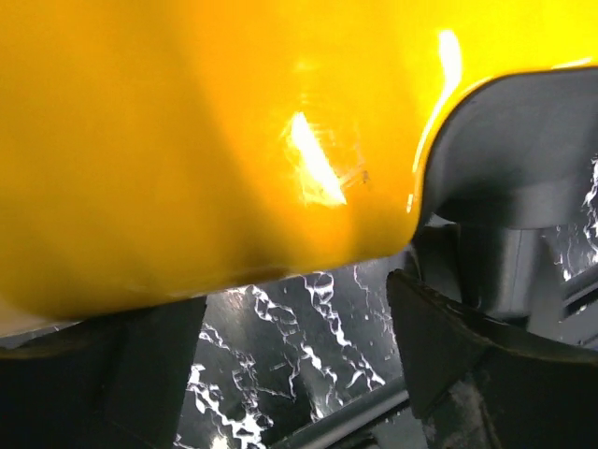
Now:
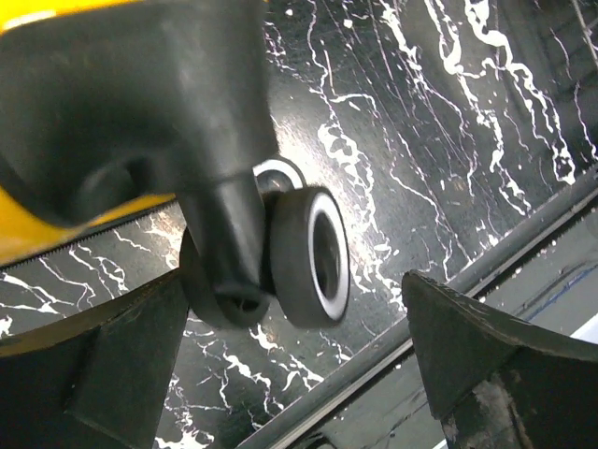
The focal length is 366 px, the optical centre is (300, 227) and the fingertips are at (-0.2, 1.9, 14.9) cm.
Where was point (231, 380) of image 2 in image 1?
[302, 370]
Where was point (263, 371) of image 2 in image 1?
[333, 367]
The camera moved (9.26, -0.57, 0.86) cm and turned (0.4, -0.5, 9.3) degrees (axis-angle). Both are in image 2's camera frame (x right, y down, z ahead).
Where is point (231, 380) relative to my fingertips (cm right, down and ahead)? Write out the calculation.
Match in image 1: (302, 370)
Lens distortion: small
Without the rotation = (302, 370) rotated by (-0.4, 0.5, -9.3) degrees = (329, 371)
Shift in x = 329 − 231 = 98 px
Pixels from centre = 329 − 300 = 29 px
Depth = (focal length × move right − pixels from centre × move ahead) / shift = (366 × 9.26 − 29 × 0.86) / 98 = (3389.16 − 24.94) / 98 = 3364.22 / 98 = 34.3 cm
Right of the camera = (x − centre x) × depth / focal length = (231 − 300) × 34.3 / 366 = -6.5 cm
Down from the camera = (y − centre y) × depth / focal length = (380 − 227) × 34.3 / 366 = 14.3 cm
From the fingertips = (right, down, depth) − fingertips = (-6.5, 14.3, 34.3) − (-0.2, 1.9, 14.9) = (-6.3, 12.4, 19.4) cm
Between the fingers? no
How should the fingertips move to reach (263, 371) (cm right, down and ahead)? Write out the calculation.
Match in image 1: (333, 367)
Lens distortion: small
Without the rotation = (333, 367) rotated by (-0.4, 0.5, -9.3) degrees = (359, 363)
Shift in x = 359 − 263 = 96 px
Pixels from centre = 359 − 300 = 59 px
Depth = (focal length × move right − pixels from centre × move ahead) / shift = (366 × 9.26 − 59 × 0.86) / 96 = (3389.16 − 50.74) / 96 = 3338.42 / 96 = 34.8 cm
Right of the camera = (x − centre x) × depth / focal length = (263 − 300) × 34.8 / 366 = -3.5 cm
Down from the camera = (y − centre y) × depth / focal length = (371 − 227) × 34.8 / 366 = 13.7 cm
From the fingertips = (right, down, depth) − fingertips = (-3.5, 13.7, 34.8) − (-0.2, 1.9, 14.9) = (-3.3, 11.8, 19.9) cm
Between the fingers? no
